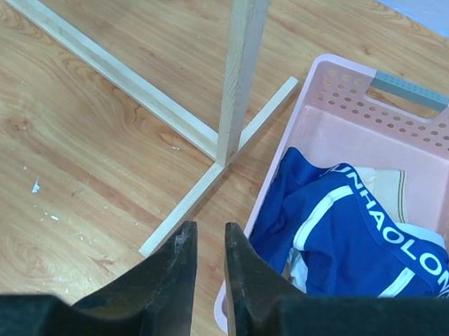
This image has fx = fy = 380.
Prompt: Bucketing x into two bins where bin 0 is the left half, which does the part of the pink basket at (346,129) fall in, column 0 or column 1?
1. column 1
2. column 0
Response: 1

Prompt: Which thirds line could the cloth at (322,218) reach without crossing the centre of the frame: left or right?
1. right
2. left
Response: 1

